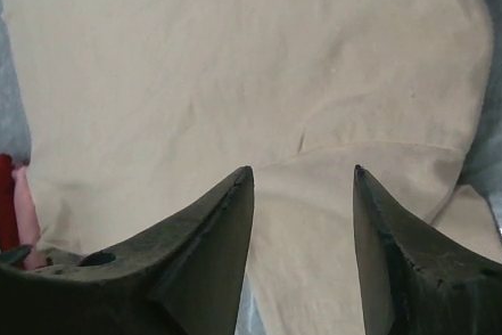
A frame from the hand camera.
fingertips—the tan cloth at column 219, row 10 distance?
Answer:
8.1 inches.
